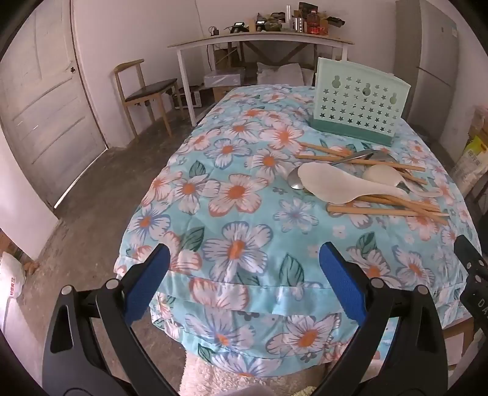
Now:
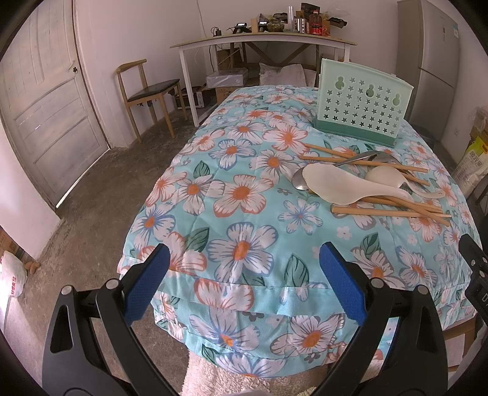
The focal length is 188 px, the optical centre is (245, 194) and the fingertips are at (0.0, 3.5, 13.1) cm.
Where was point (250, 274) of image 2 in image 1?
[245, 273]
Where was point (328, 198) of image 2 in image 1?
[324, 197]
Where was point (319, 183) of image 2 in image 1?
[315, 182]
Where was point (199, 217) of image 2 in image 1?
[194, 216]
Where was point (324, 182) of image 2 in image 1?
[320, 181]
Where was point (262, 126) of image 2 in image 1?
[258, 125]
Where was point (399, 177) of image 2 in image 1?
[396, 176]
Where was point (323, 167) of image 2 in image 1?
[319, 167]
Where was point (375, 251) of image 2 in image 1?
[371, 250]
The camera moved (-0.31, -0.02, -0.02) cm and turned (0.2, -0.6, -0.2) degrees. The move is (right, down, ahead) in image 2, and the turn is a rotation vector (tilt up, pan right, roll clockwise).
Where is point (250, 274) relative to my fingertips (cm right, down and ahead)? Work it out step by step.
In image 1: (245, 273)
Lens distortion: small
With the camera's turn undone = (245, 273) rotated by (-0.2, 0.6, 0.2) degrees = (247, 274)
Shift in x = 247 - 250 = -3 px, too small to triangulate
Estimated depth ~ 15.6 cm
Right of the camera ~ 0.5 cm
Down from the camera ~ 7.1 cm
From the fingertips = (right, down, depth) - fingertips = (0.5, 7.1, 15.6) - (0.0, 3.5, 13.1) = (0.5, 3.6, 2.5) cm
Would closing now pinch that exact spot? no
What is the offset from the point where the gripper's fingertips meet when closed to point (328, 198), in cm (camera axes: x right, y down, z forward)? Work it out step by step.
In image 1: (324, 197)
Lens distortion: small
With the camera's turn undone = (324, 197) rotated by (-0.2, 0.6, 0.2) degrees = (326, 198)
Shift in x = 326 - 328 = -2 px, too small to triangulate
Estimated depth ~ 19.0 cm
Right of the camera ~ 9.0 cm
Down from the camera ~ 0.5 cm
From the fingertips = (right, down, depth) - fingertips = (9.0, 0.5, 19.0) - (0.0, 3.5, 13.1) = (9.0, -3.0, 5.9) cm
Would closing now pinch that exact spot? no
